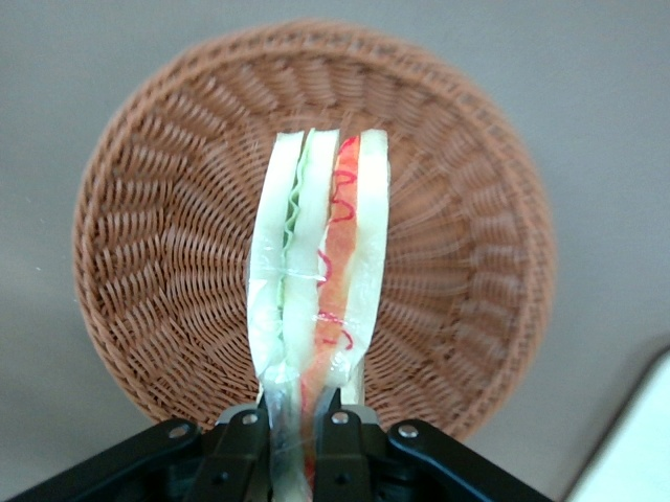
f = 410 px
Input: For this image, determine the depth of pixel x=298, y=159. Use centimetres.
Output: About 15.4 centimetres.
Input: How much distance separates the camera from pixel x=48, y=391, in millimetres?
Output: About 337 millimetres.
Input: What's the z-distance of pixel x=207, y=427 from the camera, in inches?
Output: About 11.3 inches.
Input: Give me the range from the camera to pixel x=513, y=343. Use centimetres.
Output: About 24.9 centimetres.
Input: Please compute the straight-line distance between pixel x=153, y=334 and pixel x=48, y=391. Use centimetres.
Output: About 13.2 centimetres.
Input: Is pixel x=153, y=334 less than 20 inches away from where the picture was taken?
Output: Yes.
